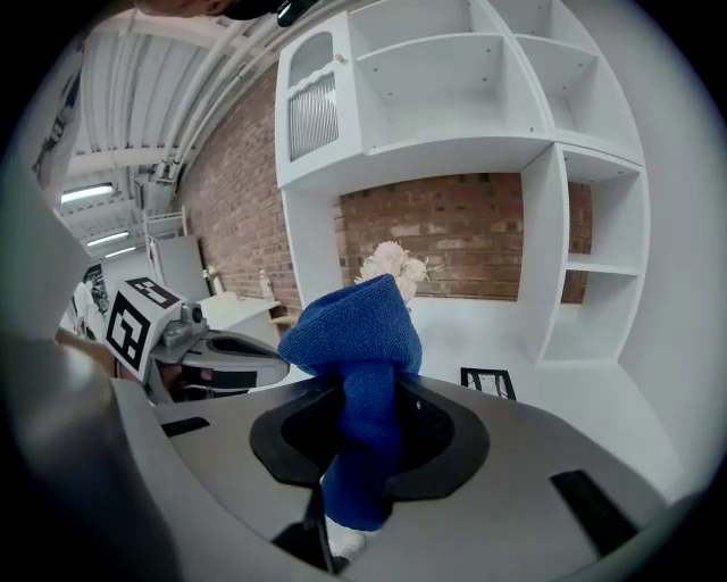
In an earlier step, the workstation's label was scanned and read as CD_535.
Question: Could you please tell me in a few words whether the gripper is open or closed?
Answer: Closed, holding a cloth

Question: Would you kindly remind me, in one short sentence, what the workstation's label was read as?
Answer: The workstation's label was read as CD_535.

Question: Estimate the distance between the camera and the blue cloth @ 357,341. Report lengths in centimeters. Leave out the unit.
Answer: 8.6

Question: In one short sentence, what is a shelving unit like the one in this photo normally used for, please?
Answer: It is normally used for storing or displaying things.

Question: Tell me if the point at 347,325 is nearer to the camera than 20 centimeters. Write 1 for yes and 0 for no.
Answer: 1

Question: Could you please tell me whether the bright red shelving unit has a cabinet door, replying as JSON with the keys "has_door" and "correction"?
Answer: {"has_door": true, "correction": "The shelving unit is white, not bright red."}

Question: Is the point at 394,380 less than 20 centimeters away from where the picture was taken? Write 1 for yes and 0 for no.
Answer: 1

